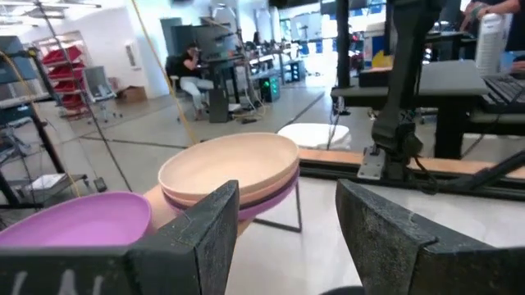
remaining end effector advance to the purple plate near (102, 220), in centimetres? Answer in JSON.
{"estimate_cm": 16.2}

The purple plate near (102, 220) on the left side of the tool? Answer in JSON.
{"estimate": true}

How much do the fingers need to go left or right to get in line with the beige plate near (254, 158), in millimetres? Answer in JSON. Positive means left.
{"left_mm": 26}

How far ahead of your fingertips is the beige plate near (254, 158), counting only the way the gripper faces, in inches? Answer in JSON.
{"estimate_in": 11.0}

